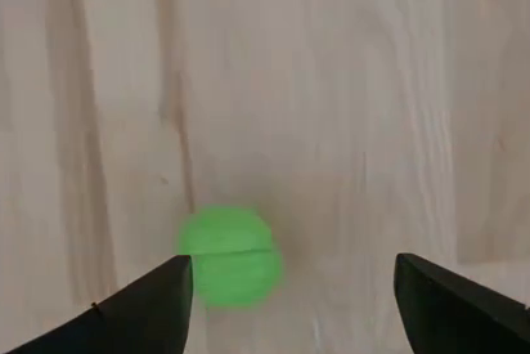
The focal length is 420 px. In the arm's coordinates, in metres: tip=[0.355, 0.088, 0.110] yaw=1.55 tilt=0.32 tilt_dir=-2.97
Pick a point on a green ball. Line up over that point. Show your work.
Green ball: at (227, 238)
Spot straight below the gripper: (284, 224)
Error right in the image ~ -0.027 m
Error up in the image ~ -0.003 m
Image right, in the arm's axes = (cos(yaw), sin(yaw)) = (cos(1.55), sin(1.55)) = (0.021, 1.000)
Image up, in the arm's axes = (-sin(yaw), cos(yaw)) = (-1.000, 0.021)
Move = error right * image right + error up * image up = -0.027 * (0.021, 1.000) + (-0.003) * (-1.000, 0.021) = (0.002, -0.027) m
New position = tip + move = (0.355, 0.088) + (0.002, -0.027) = (0.357, 0.061) m
Distance to move = sqrt(0.002**2 + (-0.027)**2) = 0.027 m
Lined up before moving (within 0.02 m)? 0.027 >= 0.02, so no
